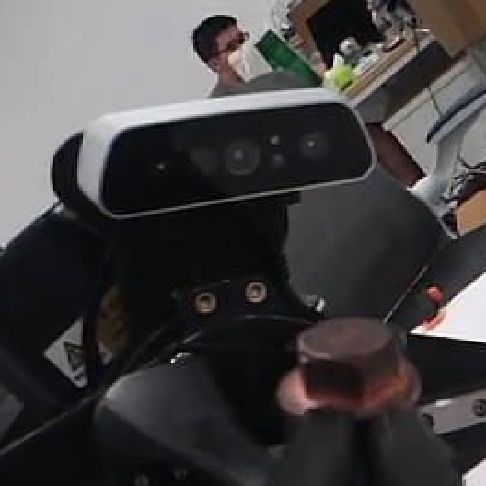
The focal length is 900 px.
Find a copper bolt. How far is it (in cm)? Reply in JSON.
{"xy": [354, 367], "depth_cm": 11.5}
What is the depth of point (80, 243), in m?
0.24
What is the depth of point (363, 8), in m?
2.49
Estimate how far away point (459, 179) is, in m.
2.21
